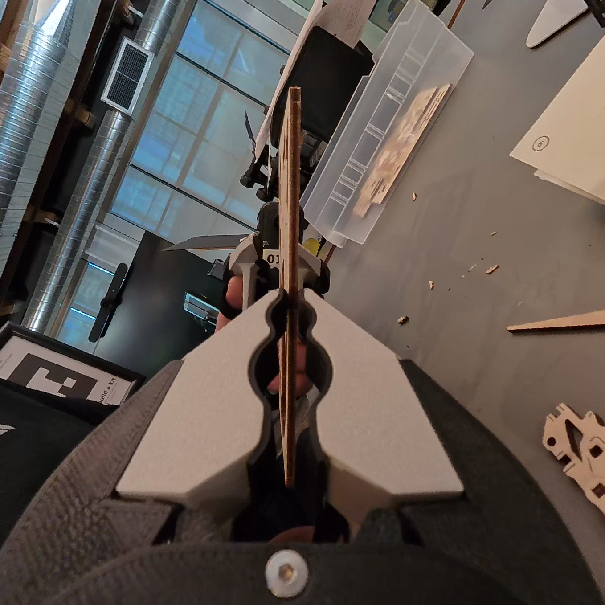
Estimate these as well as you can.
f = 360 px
When the thin wooden model sheet at (x=290, y=185) and the grey table at (x=489, y=361) are compared by distance to the camera, the closer is the thin wooden model sheet.
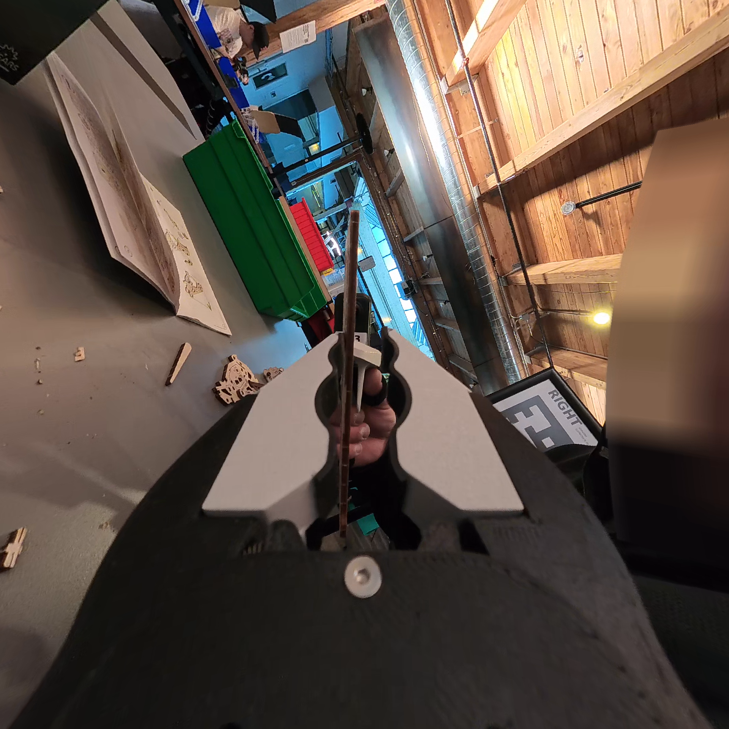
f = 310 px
When the green bin at (x=244, y=221) and the red bin at (x=311, y=232) are compared by distance to the camera, the closer is the green bin.
